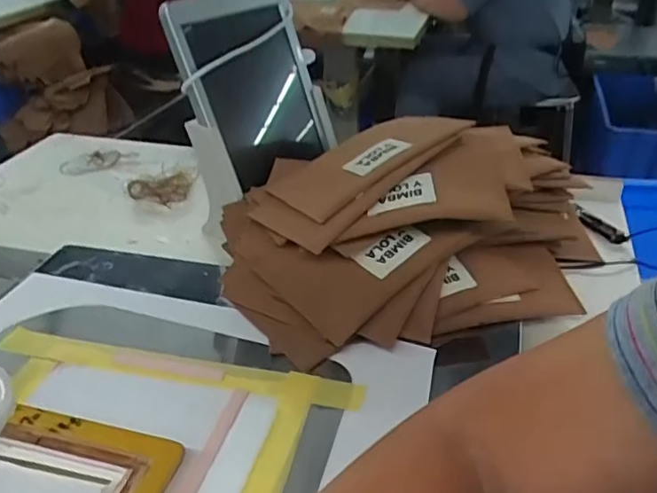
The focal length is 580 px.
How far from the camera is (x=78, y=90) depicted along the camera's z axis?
1851 millimetres

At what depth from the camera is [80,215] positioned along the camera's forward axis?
694mm

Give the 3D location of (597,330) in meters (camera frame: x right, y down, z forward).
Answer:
(0.123, 0.038, 0.259)

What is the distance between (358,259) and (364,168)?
9.3 centimetres

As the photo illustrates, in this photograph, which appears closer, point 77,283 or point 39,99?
point 77,283

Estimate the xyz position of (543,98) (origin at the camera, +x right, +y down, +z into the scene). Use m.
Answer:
(0.768, -0.526, 2.030)

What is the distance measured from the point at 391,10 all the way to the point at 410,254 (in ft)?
6.477

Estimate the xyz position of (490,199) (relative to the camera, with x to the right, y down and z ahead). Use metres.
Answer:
(0.134, -0.038, 0.472)

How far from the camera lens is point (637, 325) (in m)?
0.230

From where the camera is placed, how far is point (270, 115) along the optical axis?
0.787 m

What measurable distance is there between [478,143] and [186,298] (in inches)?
11.94

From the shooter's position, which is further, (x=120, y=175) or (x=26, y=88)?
(x=26, y=88)

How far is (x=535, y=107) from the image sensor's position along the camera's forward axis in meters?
2.088

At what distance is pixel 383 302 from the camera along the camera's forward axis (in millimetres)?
457

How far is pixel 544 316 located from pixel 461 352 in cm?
9.6

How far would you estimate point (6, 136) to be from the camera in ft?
6.107

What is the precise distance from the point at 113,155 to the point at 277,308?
1.580 ft

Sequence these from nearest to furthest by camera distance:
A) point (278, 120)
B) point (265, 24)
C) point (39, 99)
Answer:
point (265, 24) → point (278, 120) → point (39, 99)

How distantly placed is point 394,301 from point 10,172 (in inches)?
23.73

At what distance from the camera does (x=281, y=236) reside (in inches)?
19.82

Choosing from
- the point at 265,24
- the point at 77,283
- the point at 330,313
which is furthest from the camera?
the point at 265,24

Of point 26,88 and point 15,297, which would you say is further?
point 26,88

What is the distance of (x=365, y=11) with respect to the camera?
209.5cm
